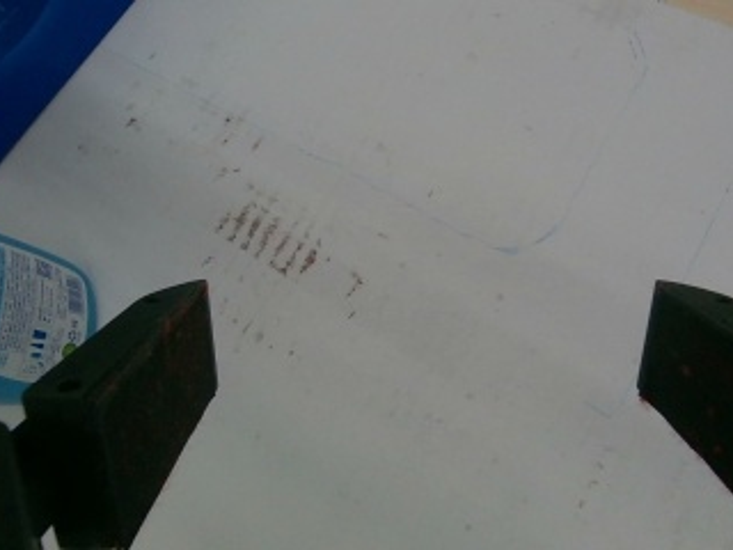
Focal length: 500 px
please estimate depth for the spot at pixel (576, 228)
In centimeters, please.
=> 35.8 cm
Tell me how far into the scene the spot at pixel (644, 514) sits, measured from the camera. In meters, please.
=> 0.299 m
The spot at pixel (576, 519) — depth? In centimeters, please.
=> 30.4 cm
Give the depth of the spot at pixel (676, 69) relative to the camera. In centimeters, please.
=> 38.4 cm
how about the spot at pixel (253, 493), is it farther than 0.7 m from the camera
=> No
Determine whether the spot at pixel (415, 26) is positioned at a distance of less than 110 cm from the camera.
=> Yes
